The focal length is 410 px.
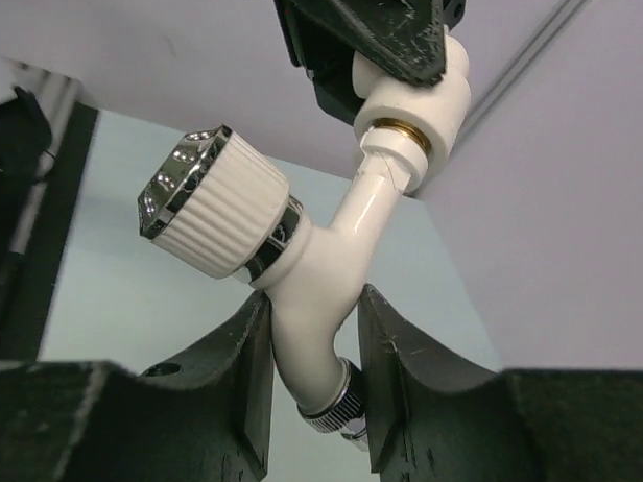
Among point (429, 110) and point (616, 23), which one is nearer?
point (429, 110)

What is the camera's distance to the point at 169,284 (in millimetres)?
508

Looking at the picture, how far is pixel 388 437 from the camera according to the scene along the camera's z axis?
0.089m

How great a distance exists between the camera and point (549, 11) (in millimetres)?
741

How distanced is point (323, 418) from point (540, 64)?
85.2cm

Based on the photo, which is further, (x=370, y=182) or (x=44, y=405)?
(x=370, y=182)

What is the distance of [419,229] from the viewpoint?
2.915 feet

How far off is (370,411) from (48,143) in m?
0.451

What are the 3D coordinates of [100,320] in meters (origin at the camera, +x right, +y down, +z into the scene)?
(-0.239, 0.086, 0.438)

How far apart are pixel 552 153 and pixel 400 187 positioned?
700 millimetres

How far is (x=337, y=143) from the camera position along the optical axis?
2.861ft

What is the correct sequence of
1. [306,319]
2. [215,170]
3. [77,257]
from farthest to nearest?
[77,257] > [306,319] > [215,170]

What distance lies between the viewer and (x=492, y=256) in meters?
0.788

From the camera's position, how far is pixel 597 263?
0.617 m

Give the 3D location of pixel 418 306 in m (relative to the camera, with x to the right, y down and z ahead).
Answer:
(0.169, 0.114, 0.713)

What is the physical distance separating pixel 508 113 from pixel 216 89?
0.567 m

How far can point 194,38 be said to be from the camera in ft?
2.150
